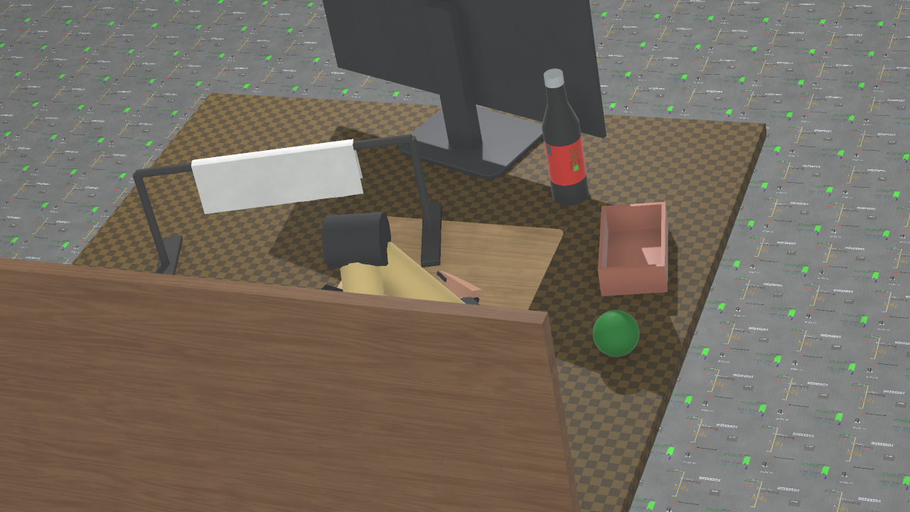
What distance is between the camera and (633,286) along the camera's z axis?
2.59 meters

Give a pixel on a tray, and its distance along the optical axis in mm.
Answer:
(633,249), 2684 mm

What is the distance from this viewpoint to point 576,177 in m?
2.78

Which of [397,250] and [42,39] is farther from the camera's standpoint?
[42,39]

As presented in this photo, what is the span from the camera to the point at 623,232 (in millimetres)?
2722

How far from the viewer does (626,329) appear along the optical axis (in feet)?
8.04

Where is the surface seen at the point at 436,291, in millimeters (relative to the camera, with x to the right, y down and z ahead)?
(-24, 46, 2256)

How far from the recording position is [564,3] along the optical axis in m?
2.68

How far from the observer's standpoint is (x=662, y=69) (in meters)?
4.71

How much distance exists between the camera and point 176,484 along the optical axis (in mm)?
2234

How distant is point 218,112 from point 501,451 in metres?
1.42

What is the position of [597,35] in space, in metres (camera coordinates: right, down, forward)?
(0.402, -0.621, 4.906)

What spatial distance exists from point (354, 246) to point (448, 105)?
0.82 metres

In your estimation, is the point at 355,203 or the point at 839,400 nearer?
the point at 355,203

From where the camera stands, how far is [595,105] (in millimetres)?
2761

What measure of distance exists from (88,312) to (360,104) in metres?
1.17

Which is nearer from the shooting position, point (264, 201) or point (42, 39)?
point (264, 201)

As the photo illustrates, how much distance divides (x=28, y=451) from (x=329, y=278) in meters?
0.62

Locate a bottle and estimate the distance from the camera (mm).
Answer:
(563,144), 2739 mm
